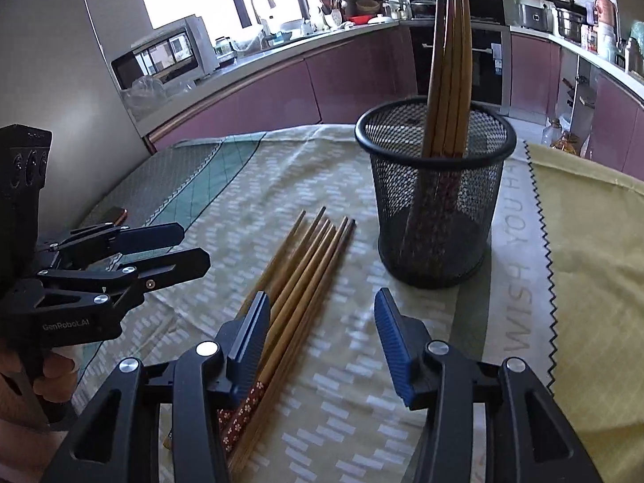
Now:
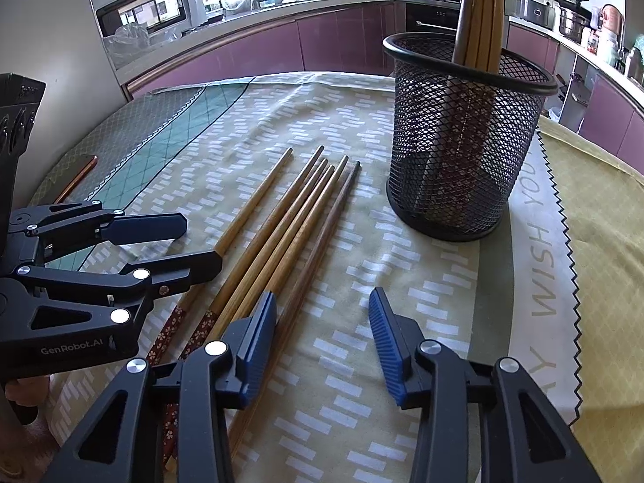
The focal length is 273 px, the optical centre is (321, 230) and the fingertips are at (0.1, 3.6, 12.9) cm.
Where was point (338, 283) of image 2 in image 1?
[333, 329]
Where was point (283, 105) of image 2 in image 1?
[291, 164]
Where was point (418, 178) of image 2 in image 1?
[400, 237]
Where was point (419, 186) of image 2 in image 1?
[401, 244]
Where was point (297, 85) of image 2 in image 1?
[303, 141]
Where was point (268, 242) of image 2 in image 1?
[279, 297]
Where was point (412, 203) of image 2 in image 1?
[396, 258]
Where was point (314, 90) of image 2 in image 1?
[318, 147]
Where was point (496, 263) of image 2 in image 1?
[472, 306]
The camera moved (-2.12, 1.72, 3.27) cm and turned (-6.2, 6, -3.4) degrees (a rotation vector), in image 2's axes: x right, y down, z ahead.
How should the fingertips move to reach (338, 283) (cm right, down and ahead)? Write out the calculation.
In image 1: (333, 329)
Lens distortion: small
Corrected for the turn = (333, 329) rotated by (6.2, -6, 3.4) degrees = (300, 297)
Shift in x = 300 − 338 = -38 px
Pixels from centre = 300 − 321 = -21 px
Depth = (focal length × move right − pixels from centre × move ahead) / shift = (273 × (-2.12) − (-21) × 3.27) / (-38) = (-578.76 − (-68.67)) / (-38) = -510.09 / (-38) = 13.4 cm
Right of the camera = (x − centre x) × depth / focal length = (338 − 321) × 13.4 / 273 = 0.8 cm
Down from the camera = (y − centre y) × depth / focal length = (283 − 230) × 13.4 / 273 = 2.6 cm
From the fingertips = (right, down, depth) − fingertips = (0.8, 2.6, 13.4) − (0.1, 3.6, 12.9) = (0.7, -1.0, 0.5) cm
If I closed now, would that point be between the fingertips? maybe
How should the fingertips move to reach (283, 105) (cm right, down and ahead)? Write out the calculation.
In image 1: (291, 164)
Lens distortion: too large to triangulate
Depth ≈ 25.7 cm
Right of the camera ≈ -3.8 cm
Down from the camera ≈ -12.8 cm
From the fingertips = (right, down, depth) − fingertips = (-3.8, -12.8, 25.7) − (0.1, 3.6, 12.9) = (-3.9, -16.4, 12.8) cm
If I closed now, would that point be between the fingertips? no
